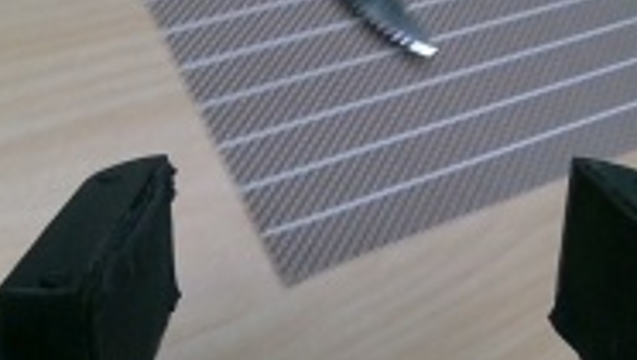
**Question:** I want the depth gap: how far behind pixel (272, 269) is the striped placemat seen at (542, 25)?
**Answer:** 2.0 inches.

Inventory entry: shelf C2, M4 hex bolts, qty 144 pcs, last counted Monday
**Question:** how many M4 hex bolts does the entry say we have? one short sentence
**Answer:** The entry lists 144 pcs of M4 hex bolts.

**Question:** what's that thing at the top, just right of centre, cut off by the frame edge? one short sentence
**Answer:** It's the end of a shiny metal object with a serrated edge, possibly a utensil.

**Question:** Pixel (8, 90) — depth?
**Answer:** 7.0 inches.

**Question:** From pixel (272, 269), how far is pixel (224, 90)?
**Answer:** 1.9 inches.

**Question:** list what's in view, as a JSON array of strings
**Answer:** ["striped placemat", "shiny metal object with a serrated edge", "light wood-grain surface", "two black gripper fingers"]

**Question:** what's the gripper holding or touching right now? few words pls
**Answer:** Nothing, the jaws are open and empty.

